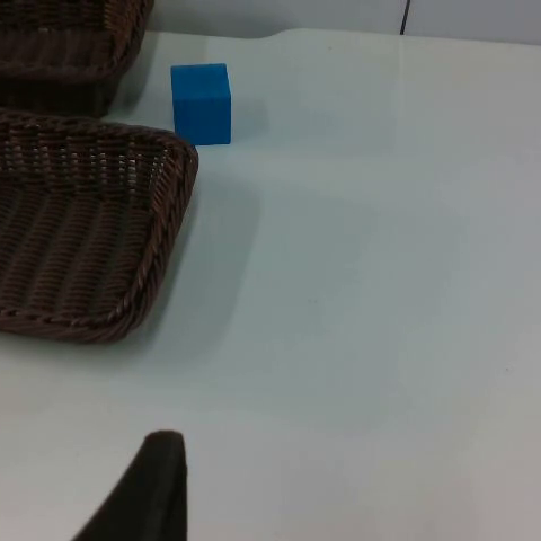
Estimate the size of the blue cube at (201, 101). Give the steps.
Physical size ≈ 6.6 cm
Opposite edges: (200, 66), (203, 144)
Size in pixels = sqrt((203 - 200)^2 + (144 - 66)^2) = 78 px
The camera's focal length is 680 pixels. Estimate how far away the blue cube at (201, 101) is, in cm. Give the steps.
Depth = focal length * physical size / size in pixels = 680 * 6.6 / 78 = 57.5 cm
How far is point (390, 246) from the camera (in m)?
0.526
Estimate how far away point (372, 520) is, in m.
0.388
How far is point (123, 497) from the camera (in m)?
0.092
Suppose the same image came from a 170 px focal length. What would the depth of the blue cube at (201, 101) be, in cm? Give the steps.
Depth = focal length * physical size / size in pixels = 170 * 6.6 / 78 = 14.4 cm
